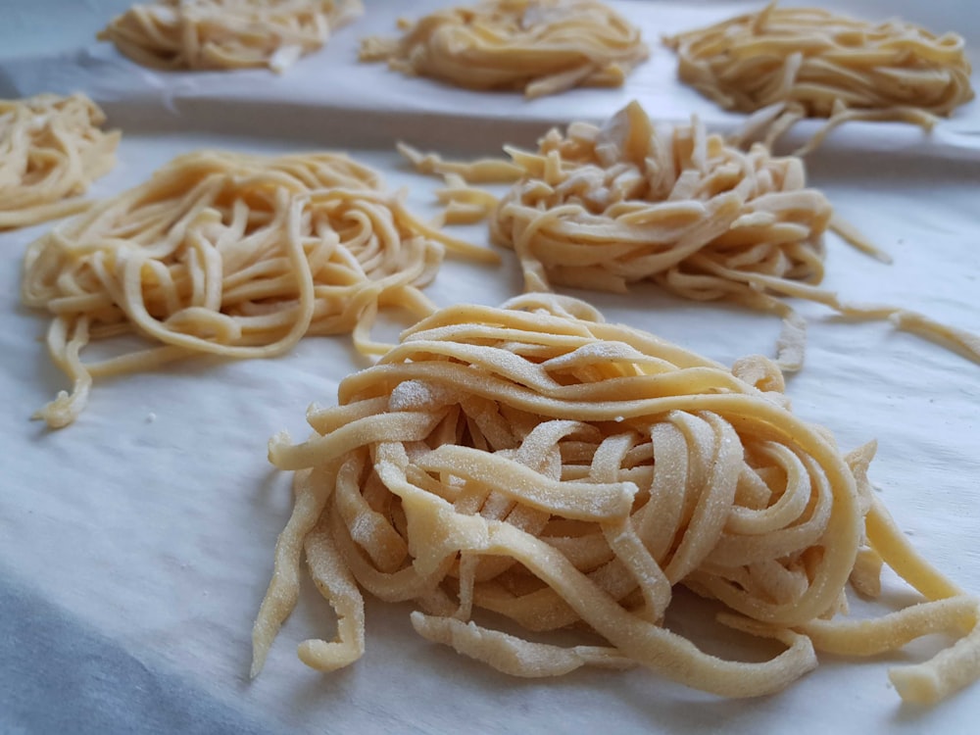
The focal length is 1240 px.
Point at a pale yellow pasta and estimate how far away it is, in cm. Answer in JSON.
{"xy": [229, 265], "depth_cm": 34.0}
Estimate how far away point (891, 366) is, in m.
0.317
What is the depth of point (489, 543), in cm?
24.1
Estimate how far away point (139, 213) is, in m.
0.364
